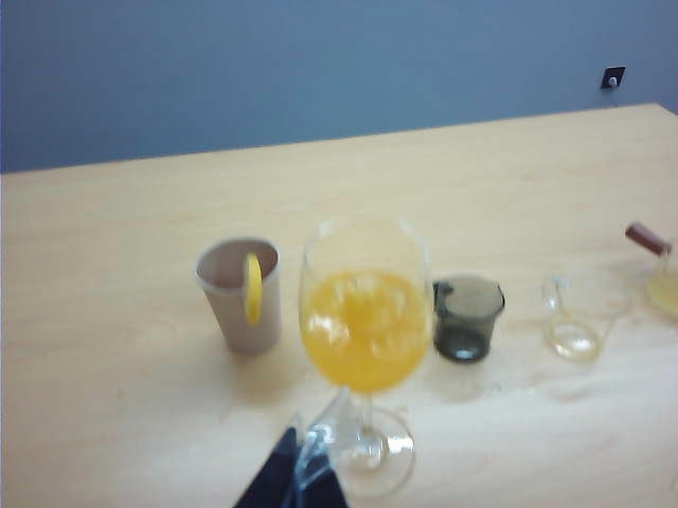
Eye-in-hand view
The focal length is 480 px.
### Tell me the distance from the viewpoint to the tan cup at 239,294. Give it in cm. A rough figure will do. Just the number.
38

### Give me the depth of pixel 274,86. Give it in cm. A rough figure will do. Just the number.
167

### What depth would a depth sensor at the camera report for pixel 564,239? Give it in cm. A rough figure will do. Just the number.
57

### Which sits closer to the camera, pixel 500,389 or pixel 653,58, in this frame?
pixel 500,389

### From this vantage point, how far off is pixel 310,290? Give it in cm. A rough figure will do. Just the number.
26

